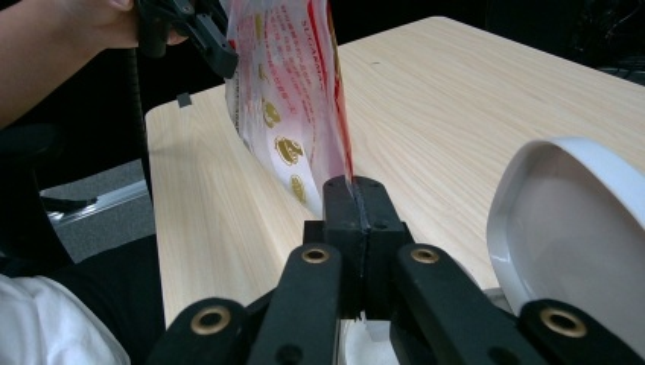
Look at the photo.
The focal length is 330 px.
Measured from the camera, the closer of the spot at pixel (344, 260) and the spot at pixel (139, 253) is the spot at pixel (344, 260).
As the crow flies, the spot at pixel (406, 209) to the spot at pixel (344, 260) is 9.9 inches.
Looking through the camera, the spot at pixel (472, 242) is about 11.3 inches away.
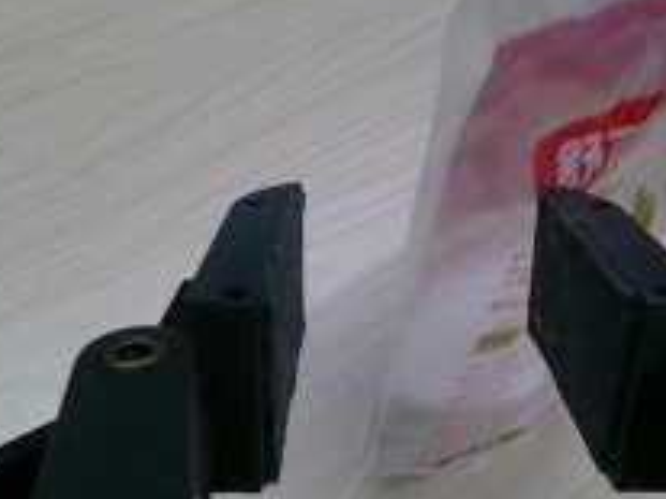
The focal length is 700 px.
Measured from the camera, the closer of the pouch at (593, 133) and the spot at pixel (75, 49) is the pouch at (593, 133).
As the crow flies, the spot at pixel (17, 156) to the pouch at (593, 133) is 11.3 inches.
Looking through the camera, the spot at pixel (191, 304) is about 3.2 inches away.
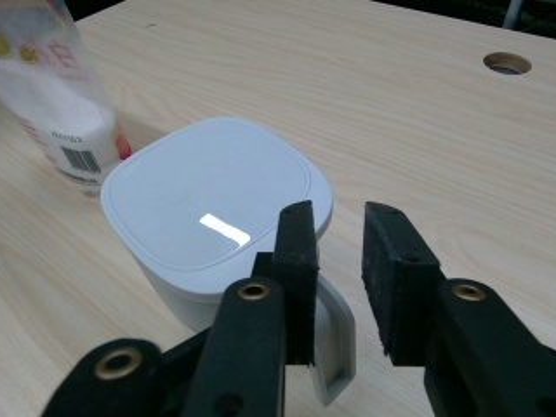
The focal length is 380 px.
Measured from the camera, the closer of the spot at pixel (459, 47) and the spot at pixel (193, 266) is the spot at pixel (193, 266).
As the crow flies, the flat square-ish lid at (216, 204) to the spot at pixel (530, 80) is 15.3 inches.
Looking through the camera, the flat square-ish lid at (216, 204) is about 5.6 inches away.
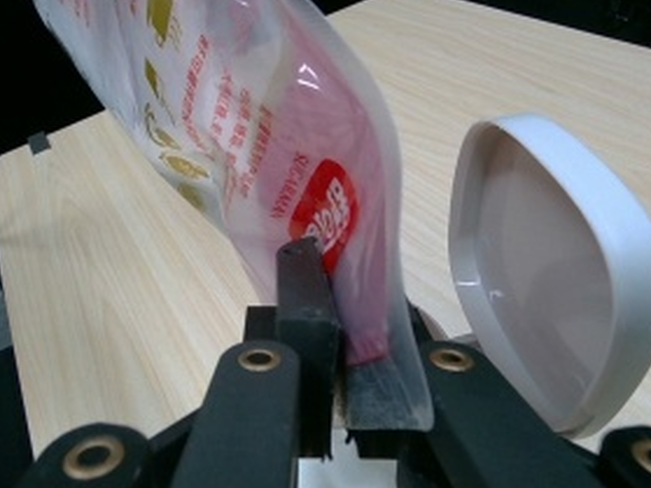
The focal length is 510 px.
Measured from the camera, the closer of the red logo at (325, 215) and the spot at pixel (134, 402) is the red logo at (325, 215).
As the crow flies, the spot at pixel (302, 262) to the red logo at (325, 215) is 0.5 inches.
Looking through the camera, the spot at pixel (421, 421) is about 2.7 inches away.
